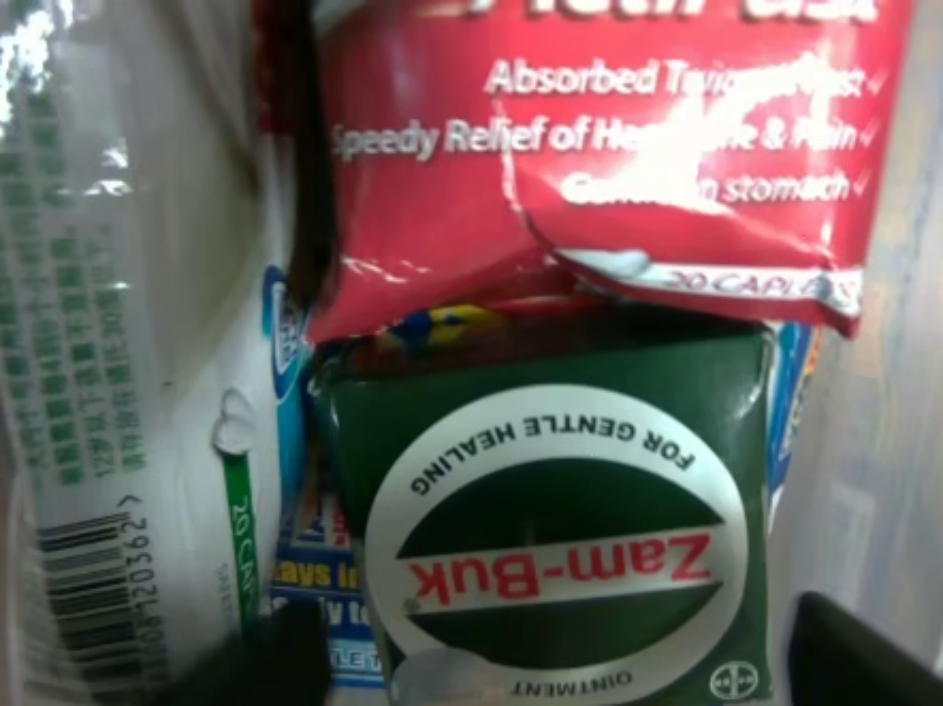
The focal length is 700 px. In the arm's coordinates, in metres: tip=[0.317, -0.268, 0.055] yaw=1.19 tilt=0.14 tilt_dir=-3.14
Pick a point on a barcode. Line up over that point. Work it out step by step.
Barcode: pixel (88, 668)
Spot straight below the gripper: (538, 605)
Gap right in the picture ≈ -0.046 m
Gap up in the picture ≈ 0.010 m (measured in the arm's xy plane; from this camera angle, the point appears below the landing spot)
Picture right, in the arm's axes = (cos(yaw), sin(yaw)) = (cos(1.19), sin(1.19)) = (0.372, 0.928)
Picture up, in the arm's axes = (-sin(yaw), cos(yaw)) = (-0.928, 0.372)
Move = gap right × picture right + gap up × picture up = -0.046 × (0.372, 0.928) + 0.010 × (-0.928, 0.372) = (-0.026, -0.039) m
Goal = tip + move = (0.317, -0.268) + (-0.026, -0.039) = (0.291, -0.307) m
Length of the move = √((-0.026)² + (-0.039)²) = 0.047 m
Lined up before moving (within 0.02 m)? 0.047 ≥ 0.02, so no
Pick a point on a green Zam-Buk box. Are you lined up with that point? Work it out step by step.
Green Zam-Buk box: pixel (547, 446)
Spot straight below the gripper: (538, 605)
Gap right in the picture ≈ 0.001 m
Gap up in the picture ≈ 0.025 m
Picture right, in the arm's axes = (cos(yaw), sin(yaw)) = (cos(1.19), sin(1.19)) = (0.372, 0.928)
Picture up, in the arm's axes = (-sin(yaw), cos(yaw)) = (-0.928, 0.372)
Move = gap right × picture right + gap up × picture up = 0.001 × (0.372, 0.928) + 0.025 × (-0.928, 0.372) = (-0.023, 0.010) m
Goal = tip + move = (0.317, -0.268) + (-0.023, 0.010) = (0.294, -0.258) m
Length of the move = √((-0.023)² + 0.010²) = 0.025 m
Lined up (within 0.02 m)? 0.025 ≥ 0.02, so no
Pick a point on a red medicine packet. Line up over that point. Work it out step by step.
Red medicine packet: pixel (628, 141)
Spot straight below the gripper: (538, 605)
Gap right in the picture ≈ 0.009 m
Gap up in the picture ≈ 0.063 m
Picture right, in the arm's axes = (cos(yaw), sin(yaw)) = (cos(1.19), sin(1.19)) = (0.372, 0.928)
Picture up, in the arm's axes = (-sin(yaw), cos(yaw)) = (-0.928, 0.372)
Move = gap right × picture right + gap up × picture up = 0.009 × (0.372, 0.928) + 0.063 × (-0.928, 0.372) = (-0.055, 0.032) m
Goal = tip + move = (0.317, -0.268) + (-0.055, 0.032) = (0.262, -0.236) m
Length of the move = √((-0.055)² + 0.032²) = 0.064 m
Lined up before moving (within 0.02 m)? 0.064 ≥ 0.02, so no
